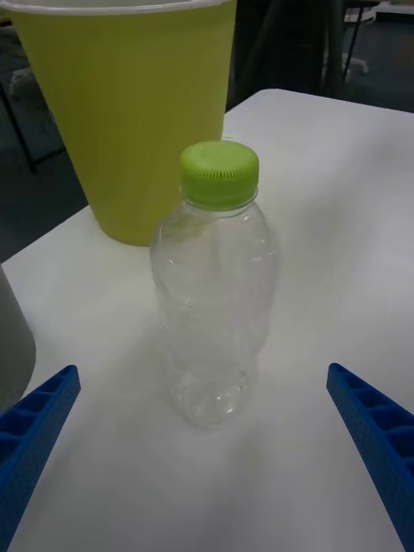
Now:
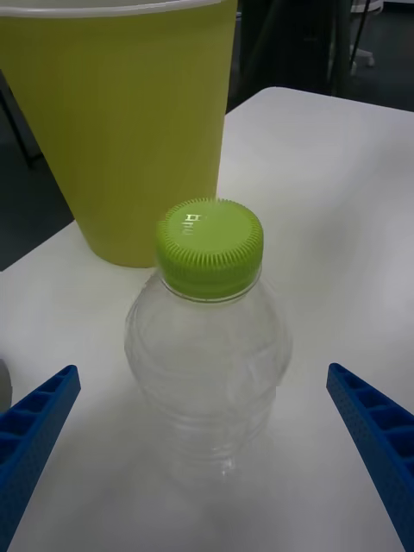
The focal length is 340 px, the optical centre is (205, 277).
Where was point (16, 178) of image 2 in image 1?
[19, 182]
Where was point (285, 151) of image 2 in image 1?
[281, 145]
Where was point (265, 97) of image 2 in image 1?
[262, 98]
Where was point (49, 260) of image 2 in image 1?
[64, 240]
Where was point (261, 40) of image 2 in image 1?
[258, 47]
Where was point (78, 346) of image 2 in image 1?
[94, 312]
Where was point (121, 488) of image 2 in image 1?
[136, 425]
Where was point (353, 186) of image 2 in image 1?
[343, 176]
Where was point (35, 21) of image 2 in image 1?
[67, 18]
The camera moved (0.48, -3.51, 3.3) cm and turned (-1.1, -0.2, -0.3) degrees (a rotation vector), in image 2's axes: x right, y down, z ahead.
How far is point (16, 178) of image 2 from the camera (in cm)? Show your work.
Same point in image 1: (19, 182)
Lens distortion: small
Without the rotation = (19, 182) rotated by (1.1, 0.2, 0.3) degrees = (20, 174)
Parallax in x = 20 − 16 = 4 px, too small to triangulate
Depth ≈ 186.5 cm
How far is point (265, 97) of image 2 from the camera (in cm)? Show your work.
Same point in image 1: (262, 98)
Lens distortion: small
Without the rotation = (262, 98) rotated by (1.1, 0.2, 0.3) degrees = (265, 90)
Parallax in y = 90 − 97 = -7 px, too small to triangulate
Depth ≈ 71.8 cm
